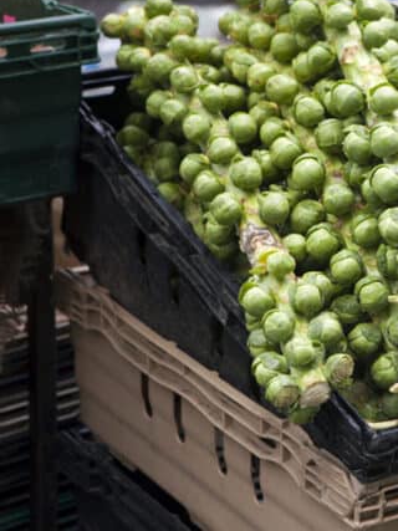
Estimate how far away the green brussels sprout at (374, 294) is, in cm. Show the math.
Opposite edges: (372, 275), (372, 314)
True span ≈ 3.8 cm
Span in pixels = 314 - 275 = 39 px
Focal length ≈ 1680 px
Depth = focal length * true span / span in pixels = 1680 * 3.8 / 39 = 163.7 cm
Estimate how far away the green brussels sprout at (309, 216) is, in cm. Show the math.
Opposite edges: (289, 216), (325, 216)
True span ≈ 3.7 cm
Span in pixels = 325 - 289 = 36 px
Depth = focal length * true span / span in pixels = 1680 * 3.7 / 36 = 172.7 cm
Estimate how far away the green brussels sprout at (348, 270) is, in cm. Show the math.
Opposite edges: (346, 248), (346, 286)
True span ≈ 3.8 cm
Span in pixels = 286 - 248 = 38 px
Depth = focal length * true span / span in pixels = 1680 * 3.8 / 38 = 168.0 cm
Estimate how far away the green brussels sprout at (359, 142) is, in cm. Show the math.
Opposite edges: (359, 125), (359, 165)
True span ≈ 4.2 cm
Span in pixels = 165 - 125 = 40 px
Depth = focal length * true span / span in pixels = 1680 * 4.2 / 40 = 176.4 cm
